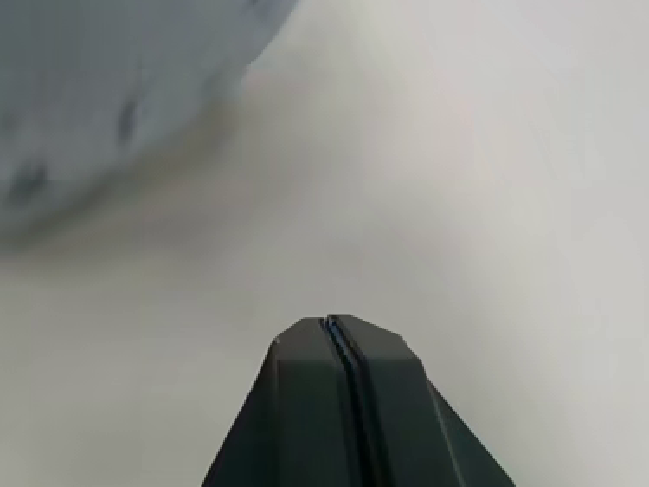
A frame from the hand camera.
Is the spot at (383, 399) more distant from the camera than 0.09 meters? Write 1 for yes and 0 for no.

0

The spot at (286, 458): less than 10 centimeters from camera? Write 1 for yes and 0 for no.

1

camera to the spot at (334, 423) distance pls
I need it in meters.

0.07

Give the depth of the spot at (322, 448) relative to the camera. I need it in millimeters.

64

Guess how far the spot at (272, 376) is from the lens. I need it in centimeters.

7

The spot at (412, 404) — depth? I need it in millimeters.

70

